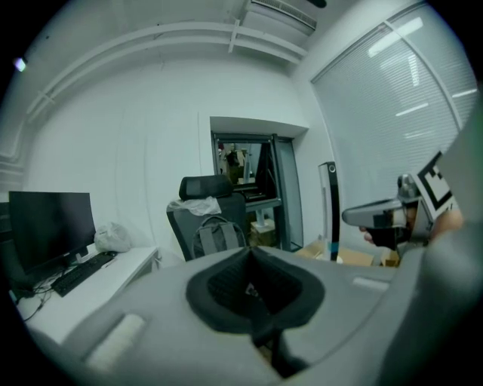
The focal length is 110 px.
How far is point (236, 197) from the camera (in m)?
0.872
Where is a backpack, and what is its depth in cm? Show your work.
Location: (216, 235)
Endpoints: (192, 240), (240, 228)
Span in pixels = √((240 - 192)² + (240 - 228)²) = 49 px
Physical span ≈ 27.0 cm
Depth = focal length × physical span / span in pixels = 110 × 27.0 / 49 = 60.6 cm
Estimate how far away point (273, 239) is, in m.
1.947
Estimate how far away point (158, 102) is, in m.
0.805
